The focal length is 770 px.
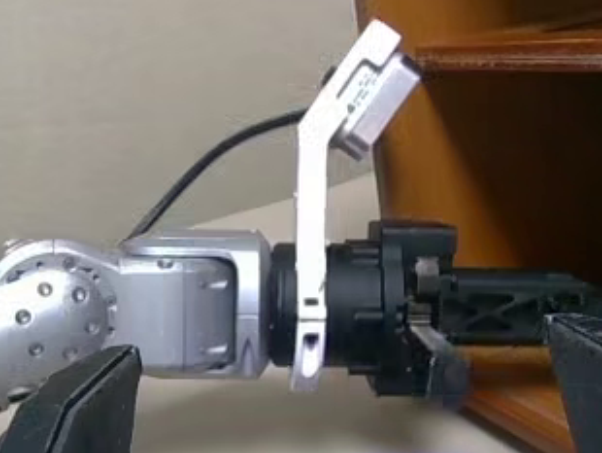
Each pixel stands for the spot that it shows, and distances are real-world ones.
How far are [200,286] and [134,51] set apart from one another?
2.380 ft

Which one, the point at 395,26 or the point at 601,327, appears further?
the point at 395,26

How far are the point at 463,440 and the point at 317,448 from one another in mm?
62

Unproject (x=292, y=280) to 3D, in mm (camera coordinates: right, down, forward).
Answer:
(-3, 19, 268)

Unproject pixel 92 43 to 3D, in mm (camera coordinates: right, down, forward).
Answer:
(-246, -214, 903)

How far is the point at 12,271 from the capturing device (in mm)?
250

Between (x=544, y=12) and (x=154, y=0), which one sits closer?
(x=544, y=12)

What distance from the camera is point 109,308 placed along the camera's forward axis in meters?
0.257

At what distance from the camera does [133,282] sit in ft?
0.843

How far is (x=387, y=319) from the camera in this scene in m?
0.269

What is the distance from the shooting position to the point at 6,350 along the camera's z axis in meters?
0.245

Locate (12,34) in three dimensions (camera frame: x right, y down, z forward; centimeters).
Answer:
(-32.7, -21.8, 86.2)

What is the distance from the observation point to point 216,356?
0.873 ft

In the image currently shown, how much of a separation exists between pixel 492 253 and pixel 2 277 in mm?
228

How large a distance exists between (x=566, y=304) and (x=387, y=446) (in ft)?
0.314

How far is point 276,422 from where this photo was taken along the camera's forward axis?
348mm

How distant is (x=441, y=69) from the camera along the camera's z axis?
332 mm

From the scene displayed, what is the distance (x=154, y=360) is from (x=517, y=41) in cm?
17.8

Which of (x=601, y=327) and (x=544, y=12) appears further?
(x=544, y=12)

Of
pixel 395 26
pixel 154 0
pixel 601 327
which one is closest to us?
pixel 601 327

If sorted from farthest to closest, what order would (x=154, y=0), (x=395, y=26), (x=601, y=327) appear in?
(x=154, y=0), (x=395, y=26), (x=601, y=327)

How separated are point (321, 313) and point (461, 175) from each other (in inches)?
4.92

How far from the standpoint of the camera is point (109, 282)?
25.6 cm
